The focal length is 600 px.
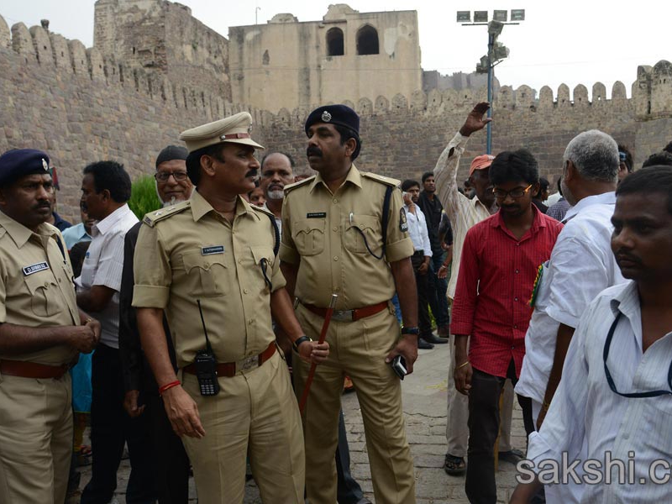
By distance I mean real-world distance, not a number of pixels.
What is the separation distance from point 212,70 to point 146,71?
4.74 m

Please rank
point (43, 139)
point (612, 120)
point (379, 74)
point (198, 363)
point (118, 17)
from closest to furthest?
point (198, 363), point (43, 139), point (612, 120), point (118, 17), point (379, 74)

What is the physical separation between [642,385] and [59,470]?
2342mm

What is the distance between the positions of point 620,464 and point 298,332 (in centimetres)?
151

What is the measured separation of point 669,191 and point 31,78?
13.8 meters

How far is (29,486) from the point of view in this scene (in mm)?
2367

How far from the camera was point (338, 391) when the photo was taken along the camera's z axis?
9.36 feet

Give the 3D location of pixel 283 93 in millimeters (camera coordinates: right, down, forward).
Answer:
(-2488, -7503, 28557)

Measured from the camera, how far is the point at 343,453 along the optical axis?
3248mm

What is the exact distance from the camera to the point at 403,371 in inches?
108

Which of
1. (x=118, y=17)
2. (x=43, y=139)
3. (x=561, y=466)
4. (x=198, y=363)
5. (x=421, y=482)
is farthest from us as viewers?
(x=118, y=17)

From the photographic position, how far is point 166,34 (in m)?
22.4

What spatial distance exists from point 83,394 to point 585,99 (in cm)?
1853

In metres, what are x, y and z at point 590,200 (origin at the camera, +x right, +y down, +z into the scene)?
(0.93, -0.19, 2.18)

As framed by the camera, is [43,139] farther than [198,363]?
Yes

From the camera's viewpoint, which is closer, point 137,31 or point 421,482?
point 421,482

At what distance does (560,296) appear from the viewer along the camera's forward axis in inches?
81.7

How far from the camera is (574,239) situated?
2060 mm

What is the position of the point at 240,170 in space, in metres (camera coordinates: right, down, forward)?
(-0.37, -0.32, 2.35)

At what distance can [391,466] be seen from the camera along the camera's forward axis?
2.69 m

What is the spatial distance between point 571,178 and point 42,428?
2310 mm

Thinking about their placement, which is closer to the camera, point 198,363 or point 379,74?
point 198,363

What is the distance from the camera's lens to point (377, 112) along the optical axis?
2156cm
